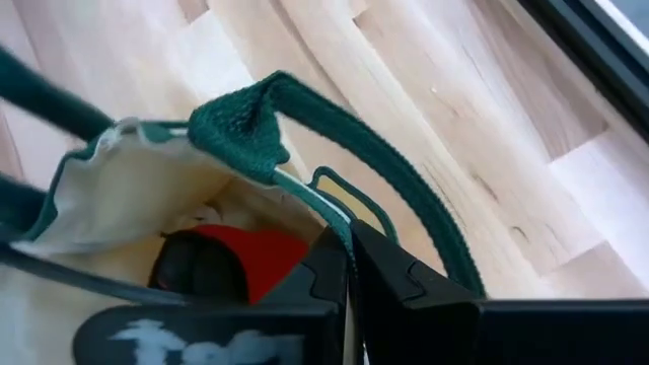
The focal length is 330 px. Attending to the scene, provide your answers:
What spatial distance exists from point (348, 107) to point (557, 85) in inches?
5.37

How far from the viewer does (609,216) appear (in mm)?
197

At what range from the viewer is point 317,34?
0.25 m

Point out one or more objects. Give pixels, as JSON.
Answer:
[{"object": "green loop handle", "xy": [335, 132]}]

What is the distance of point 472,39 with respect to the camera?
226 mm

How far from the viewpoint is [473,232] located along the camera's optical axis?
211 millimetres

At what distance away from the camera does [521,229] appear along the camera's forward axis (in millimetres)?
205

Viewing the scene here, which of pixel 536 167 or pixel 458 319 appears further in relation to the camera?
pixel 536 167

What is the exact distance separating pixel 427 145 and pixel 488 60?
0.07m

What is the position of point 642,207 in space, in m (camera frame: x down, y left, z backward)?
(0.016, -0.190, -0.194)

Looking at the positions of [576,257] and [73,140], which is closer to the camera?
[576,257]

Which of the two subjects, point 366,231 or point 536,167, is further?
point 536,167

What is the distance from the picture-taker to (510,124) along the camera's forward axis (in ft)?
0.70

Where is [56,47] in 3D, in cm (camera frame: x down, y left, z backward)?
(-12.6, 25.1, -30.8)

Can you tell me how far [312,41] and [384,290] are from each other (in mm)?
226

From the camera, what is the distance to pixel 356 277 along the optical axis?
9.1 centimetres

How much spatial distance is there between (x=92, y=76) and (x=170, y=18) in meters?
0.09

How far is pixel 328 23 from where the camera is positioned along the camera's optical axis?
0.823 ft
